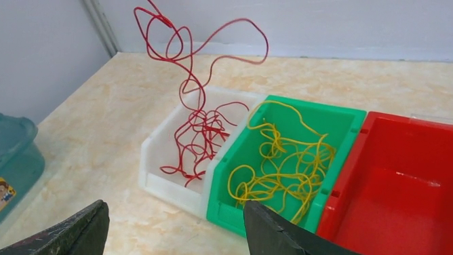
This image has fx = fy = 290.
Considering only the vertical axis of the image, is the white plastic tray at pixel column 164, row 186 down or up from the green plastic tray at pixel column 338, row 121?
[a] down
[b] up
a

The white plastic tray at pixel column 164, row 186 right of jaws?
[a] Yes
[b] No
b

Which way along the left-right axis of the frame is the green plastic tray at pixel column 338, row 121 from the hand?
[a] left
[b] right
b

